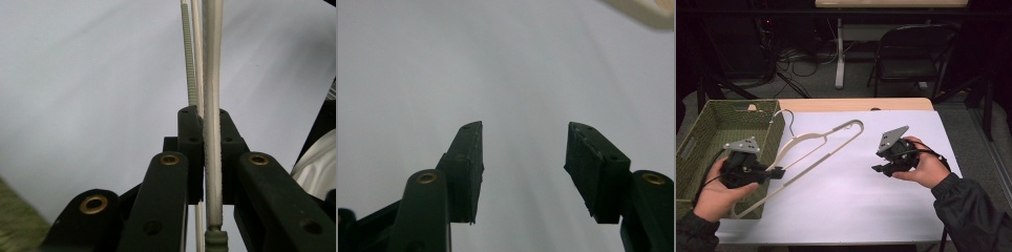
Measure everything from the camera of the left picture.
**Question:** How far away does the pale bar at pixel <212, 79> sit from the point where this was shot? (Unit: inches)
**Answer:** approximately 2.8 in

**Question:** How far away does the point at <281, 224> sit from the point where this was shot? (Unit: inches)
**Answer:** approximately 2.0 in

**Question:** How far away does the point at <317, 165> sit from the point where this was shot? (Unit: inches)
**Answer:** approximately 13.3 in

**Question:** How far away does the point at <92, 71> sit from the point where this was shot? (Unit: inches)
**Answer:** approximately 12.4 in

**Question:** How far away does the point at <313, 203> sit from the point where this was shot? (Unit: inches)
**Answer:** approximately 2.2 in

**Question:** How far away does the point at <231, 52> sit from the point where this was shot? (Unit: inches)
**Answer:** approximately 14.4 in

